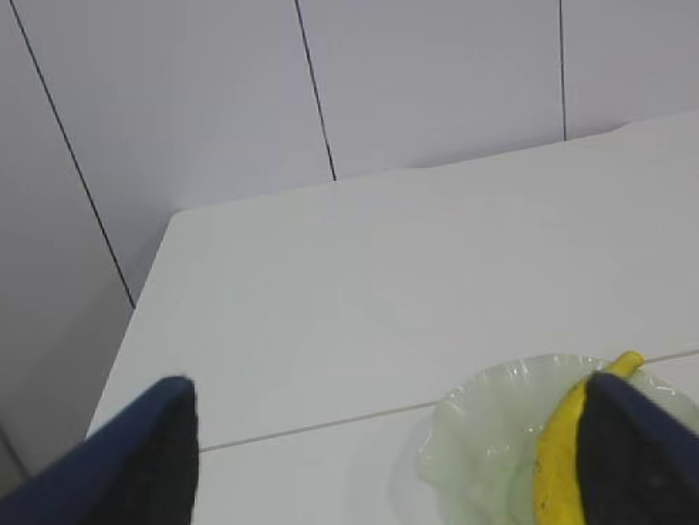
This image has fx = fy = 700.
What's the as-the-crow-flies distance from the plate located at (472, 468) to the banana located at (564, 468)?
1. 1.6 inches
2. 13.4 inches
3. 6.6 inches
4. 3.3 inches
4. 3.3 inches
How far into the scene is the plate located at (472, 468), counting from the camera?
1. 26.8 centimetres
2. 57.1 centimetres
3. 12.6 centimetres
2. 57.1 centimetres
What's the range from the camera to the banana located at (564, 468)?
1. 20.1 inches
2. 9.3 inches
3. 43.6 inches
1. 20.1 inches
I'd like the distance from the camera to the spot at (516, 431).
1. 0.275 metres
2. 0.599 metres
2. 0.599 metres
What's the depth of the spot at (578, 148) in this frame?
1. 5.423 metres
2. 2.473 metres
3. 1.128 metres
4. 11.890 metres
3. 1.128 metres
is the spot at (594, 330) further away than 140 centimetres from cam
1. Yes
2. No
2. No
